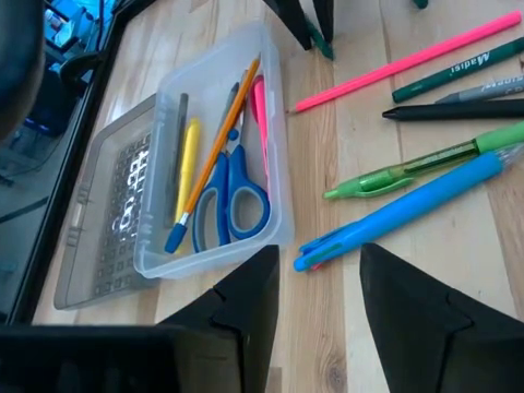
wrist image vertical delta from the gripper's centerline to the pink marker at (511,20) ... 8.7 cm up
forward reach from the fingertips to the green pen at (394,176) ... 11.4 cm
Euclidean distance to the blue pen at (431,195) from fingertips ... 11.3 cm
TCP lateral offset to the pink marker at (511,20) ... 12.7 cm right
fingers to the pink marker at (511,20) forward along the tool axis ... 14.6 cm
